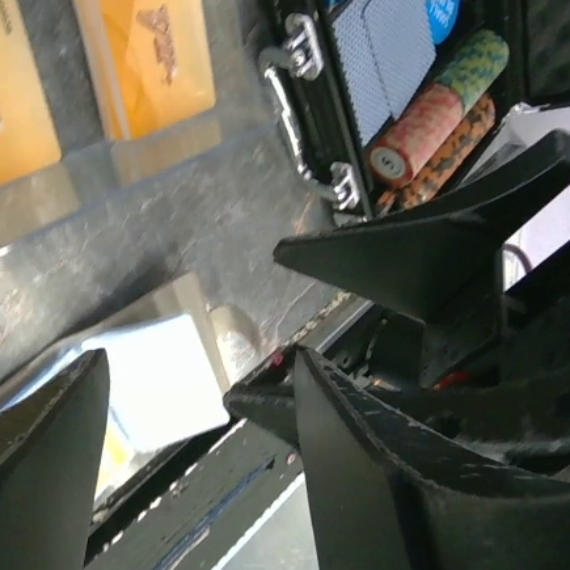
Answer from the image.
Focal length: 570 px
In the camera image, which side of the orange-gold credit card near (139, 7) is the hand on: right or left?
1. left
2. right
2. right
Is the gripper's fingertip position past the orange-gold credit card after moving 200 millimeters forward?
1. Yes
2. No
1. Yes
